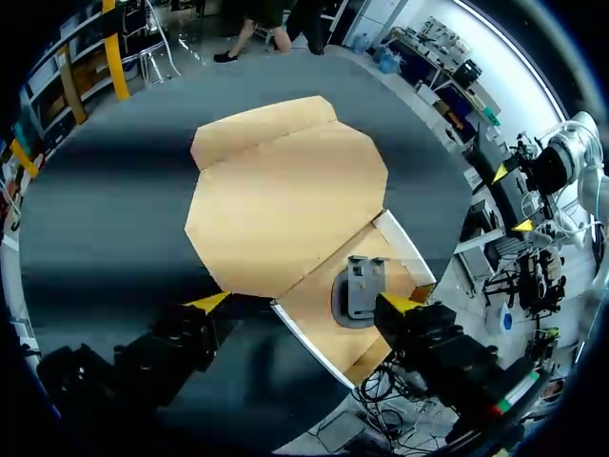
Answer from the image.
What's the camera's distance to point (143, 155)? 22.4 centimeters
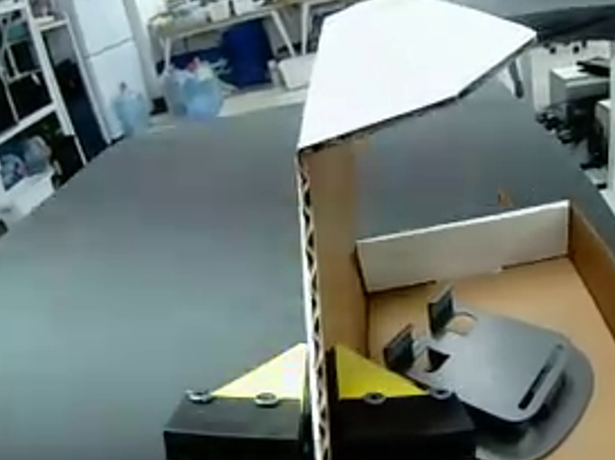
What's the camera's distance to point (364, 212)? 39.4 centimeters
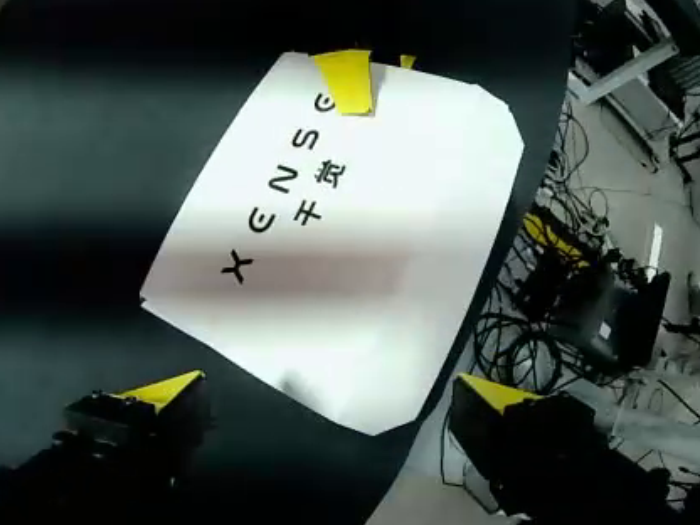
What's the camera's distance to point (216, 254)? 19.6 centimeters
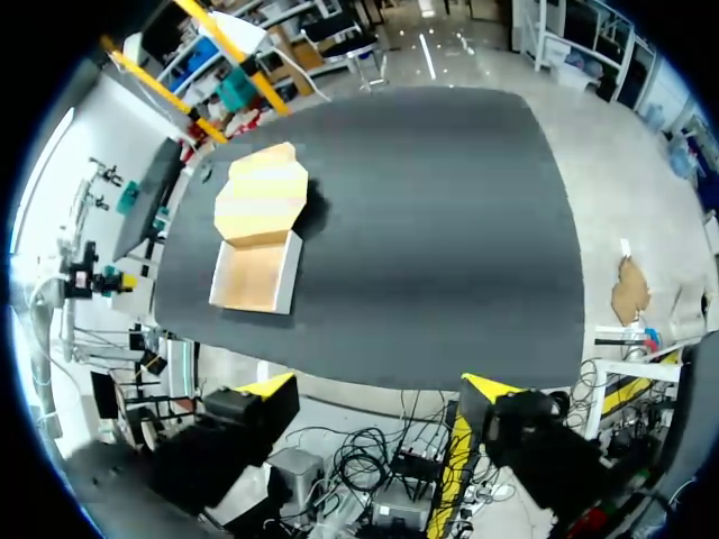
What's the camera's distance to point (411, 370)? 32.7 centimeters
